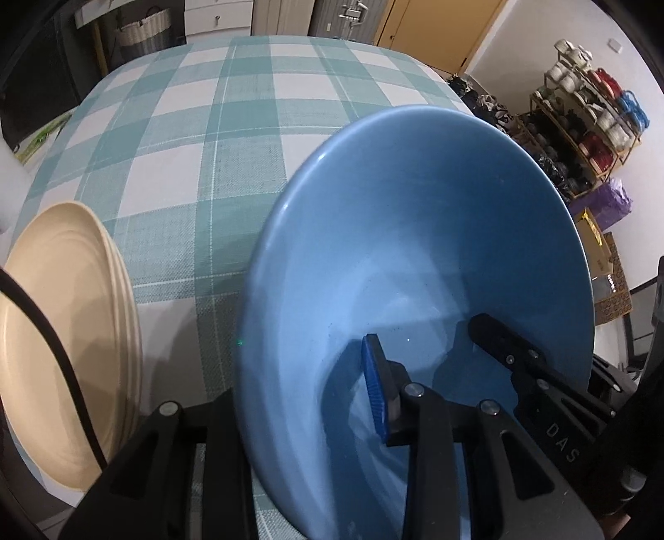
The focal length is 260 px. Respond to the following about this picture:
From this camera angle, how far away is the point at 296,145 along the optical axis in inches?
8.37

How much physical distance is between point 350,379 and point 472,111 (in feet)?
6.162

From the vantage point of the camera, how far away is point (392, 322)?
0.137 metres

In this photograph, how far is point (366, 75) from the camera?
0.301 metres

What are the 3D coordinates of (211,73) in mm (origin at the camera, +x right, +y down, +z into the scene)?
(-166, -285, 243)

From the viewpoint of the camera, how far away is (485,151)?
91mm

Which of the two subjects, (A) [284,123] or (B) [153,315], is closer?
(B) [153,315]

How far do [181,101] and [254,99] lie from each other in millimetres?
93

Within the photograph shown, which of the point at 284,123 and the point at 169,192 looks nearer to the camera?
the point at 169,192

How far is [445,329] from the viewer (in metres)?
0.144

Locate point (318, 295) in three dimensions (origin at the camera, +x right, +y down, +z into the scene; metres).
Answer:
(-0.004, 0.008, 0.103)

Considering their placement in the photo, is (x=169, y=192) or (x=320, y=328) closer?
(x=320, y=328)

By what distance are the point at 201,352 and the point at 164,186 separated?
0.140 meters

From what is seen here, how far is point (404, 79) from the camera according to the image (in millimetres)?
325

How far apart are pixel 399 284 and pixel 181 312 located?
0.137 metres

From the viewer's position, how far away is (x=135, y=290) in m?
0.140

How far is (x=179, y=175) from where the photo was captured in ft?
0.584
